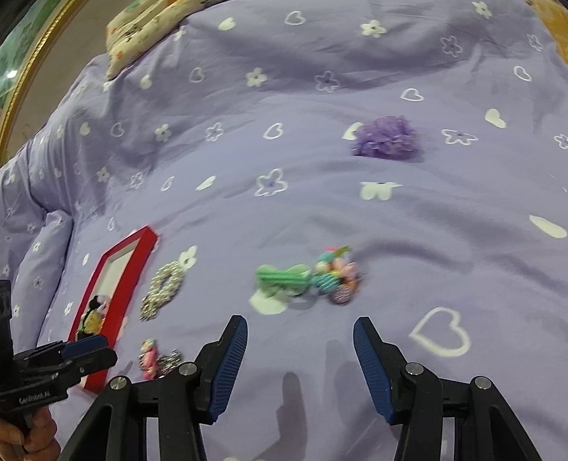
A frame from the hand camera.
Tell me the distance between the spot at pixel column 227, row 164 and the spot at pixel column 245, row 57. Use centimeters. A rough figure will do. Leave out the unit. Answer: 24
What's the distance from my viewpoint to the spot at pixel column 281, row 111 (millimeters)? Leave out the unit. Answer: 418
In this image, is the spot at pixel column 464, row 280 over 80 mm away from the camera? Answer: yes
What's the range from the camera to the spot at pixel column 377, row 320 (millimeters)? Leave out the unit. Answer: 145
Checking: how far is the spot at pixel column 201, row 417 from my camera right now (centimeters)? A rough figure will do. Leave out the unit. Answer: 6
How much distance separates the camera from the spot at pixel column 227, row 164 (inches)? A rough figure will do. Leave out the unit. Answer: 16
